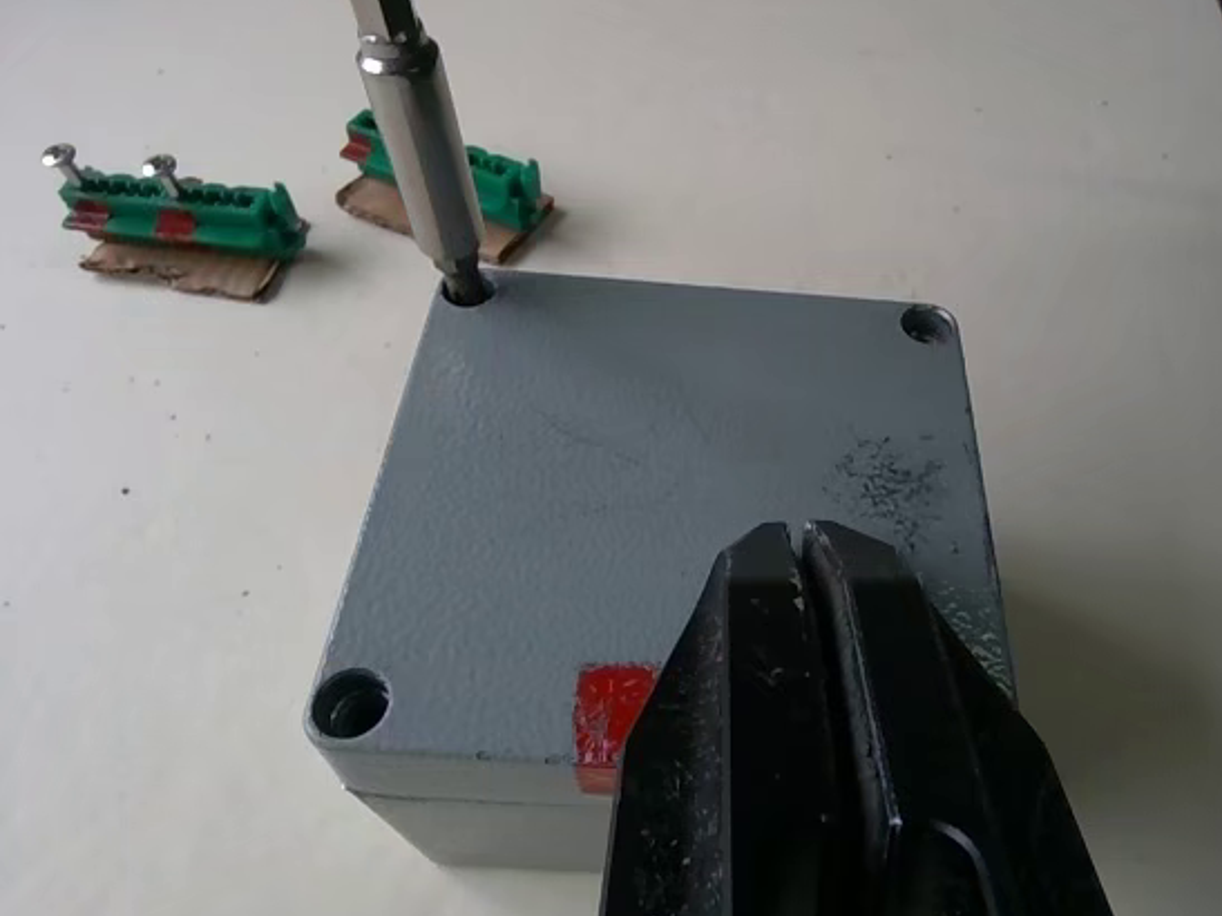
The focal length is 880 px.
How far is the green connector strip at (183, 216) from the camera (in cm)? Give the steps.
Real span ≈ 1.4 cm
Opposite edges: (181, 244), (186, 184)
Span in the image = √((186 − 181)² + (244 − 184)²) = 60 px
Distance from the camera = focal length × real span ÷ span in the image = 880 × 1.4 ÷ 60 = 20.5 cm
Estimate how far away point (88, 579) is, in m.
0.159
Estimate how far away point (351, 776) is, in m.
0.100
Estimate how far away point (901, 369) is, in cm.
12.8
